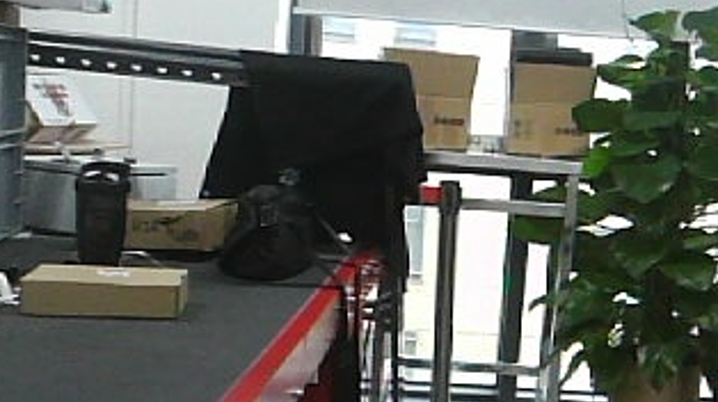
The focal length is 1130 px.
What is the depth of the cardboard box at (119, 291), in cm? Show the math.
True size ≈ 23.3 cm
Edges: (21, 291), (186, 291)
Size in pixels = 186 - 21 = 165 px
Distance = focal length × true size / size in pixels = 1130 × 23.3 / 165 = 159.6 cm
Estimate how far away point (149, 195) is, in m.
2.465
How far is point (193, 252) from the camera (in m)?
2.213
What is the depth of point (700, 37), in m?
3.379
